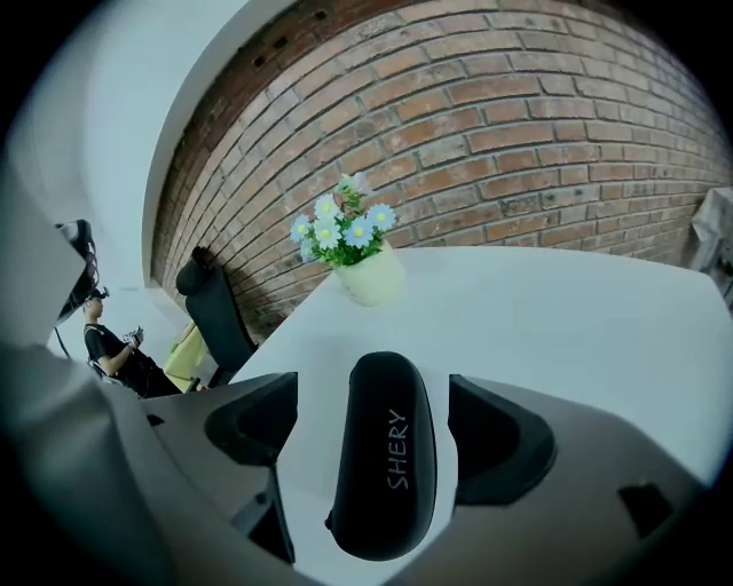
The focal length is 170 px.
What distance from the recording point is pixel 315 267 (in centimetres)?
62.5

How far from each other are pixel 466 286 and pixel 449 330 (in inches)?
3.00

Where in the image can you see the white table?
(573, 308)

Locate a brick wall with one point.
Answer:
(551, 125)

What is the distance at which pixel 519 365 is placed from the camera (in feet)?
0.408

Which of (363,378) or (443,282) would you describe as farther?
(443,282)

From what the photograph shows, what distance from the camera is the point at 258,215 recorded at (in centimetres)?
52.2

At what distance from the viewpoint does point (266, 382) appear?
6.3 centimetres

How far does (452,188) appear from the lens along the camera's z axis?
1.188ft

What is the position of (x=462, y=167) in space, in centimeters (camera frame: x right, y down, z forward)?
(22.7, -29.7, 32.5)

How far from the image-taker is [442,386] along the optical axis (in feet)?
0.489

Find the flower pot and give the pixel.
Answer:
(355,247)

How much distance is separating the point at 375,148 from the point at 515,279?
0.402 metres

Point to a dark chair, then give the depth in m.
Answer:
(211, 303), 0.699 m

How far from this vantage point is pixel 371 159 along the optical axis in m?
0.360

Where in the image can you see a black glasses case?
(384, 458)

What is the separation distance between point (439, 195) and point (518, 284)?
308 mm

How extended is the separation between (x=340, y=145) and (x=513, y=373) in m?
0.531

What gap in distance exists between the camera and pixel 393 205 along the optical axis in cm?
42.7

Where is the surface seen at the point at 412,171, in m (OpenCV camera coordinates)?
(0.113, -0.295, 0.359)

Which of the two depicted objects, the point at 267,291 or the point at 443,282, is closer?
the point at 443,282

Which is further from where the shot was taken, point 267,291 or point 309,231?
point 267,291
